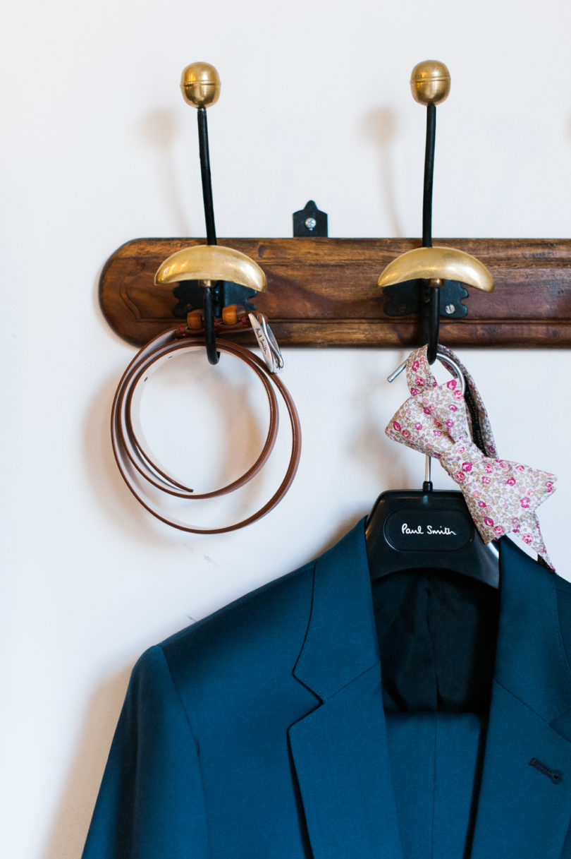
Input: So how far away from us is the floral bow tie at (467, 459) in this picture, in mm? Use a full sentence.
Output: From the viewpoint of this photo, the floral bow tie at (467, 459) is 753 mm away.
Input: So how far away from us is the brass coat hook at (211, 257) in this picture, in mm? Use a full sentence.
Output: From the viewpoint of this photo, the brass coat hook at (211, 257) is 725 mm away.
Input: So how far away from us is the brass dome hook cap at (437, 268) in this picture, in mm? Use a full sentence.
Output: From the viewpoint of this photo, the brass dome hook cap at (437, 268) is 719 mm away.
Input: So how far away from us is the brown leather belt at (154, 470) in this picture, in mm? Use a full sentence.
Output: From the viewpoint of this photo, the brown leather belt at (154, 470) is 807 mm away.
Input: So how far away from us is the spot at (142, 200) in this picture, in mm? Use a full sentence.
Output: From the viewpoint of this photo, the spot at (142, 200) is 840 mm away.
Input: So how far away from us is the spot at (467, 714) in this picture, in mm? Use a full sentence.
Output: From the viewpoint of this photo, the spot at (467, 714) is 771 mm away.
